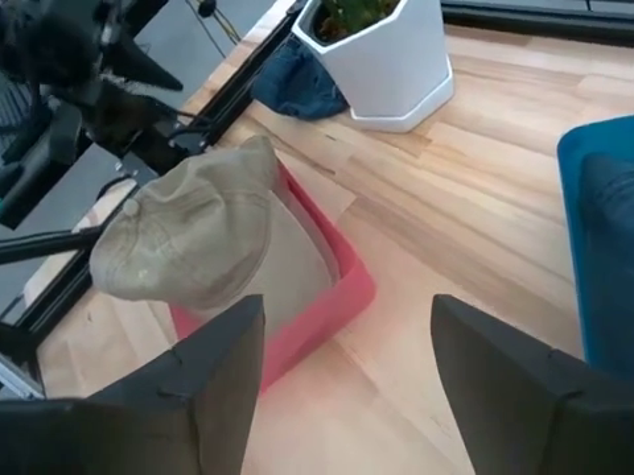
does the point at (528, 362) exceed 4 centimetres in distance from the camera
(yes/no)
yes
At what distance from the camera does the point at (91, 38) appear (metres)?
Somewhere near 0.371 metres.
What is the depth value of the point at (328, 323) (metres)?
Approximately 0.386 metres.
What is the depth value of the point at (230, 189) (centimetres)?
That's 38.2 centimetres.
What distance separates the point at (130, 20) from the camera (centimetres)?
86.6 centimetres.
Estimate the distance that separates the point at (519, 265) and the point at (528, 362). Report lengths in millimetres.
Straight line: 314 millimetres.
